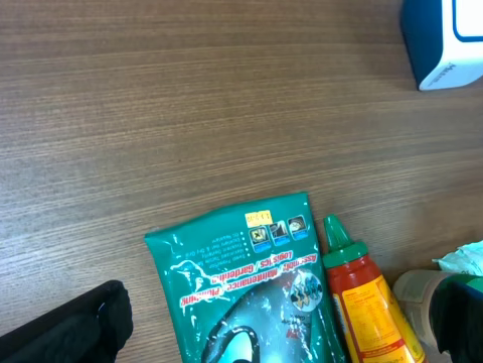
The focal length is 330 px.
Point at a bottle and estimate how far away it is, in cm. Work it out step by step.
Position in the image: (382, 342)
Edges: (337, 310), (386, 283)
Span in the image = √((386 − 337)² + (310 − 283)²) = 56 px
Real span ≈ 4.6 cm
Depth = focal length × real span ÷ span in the image = 330 × 4.6 ÷ 56 = 27.1 cm
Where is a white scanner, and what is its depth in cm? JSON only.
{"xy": [454, 29], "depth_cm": 31.8}
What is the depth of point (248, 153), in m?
0.30
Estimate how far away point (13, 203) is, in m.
0.24
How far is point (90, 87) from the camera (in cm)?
27.4
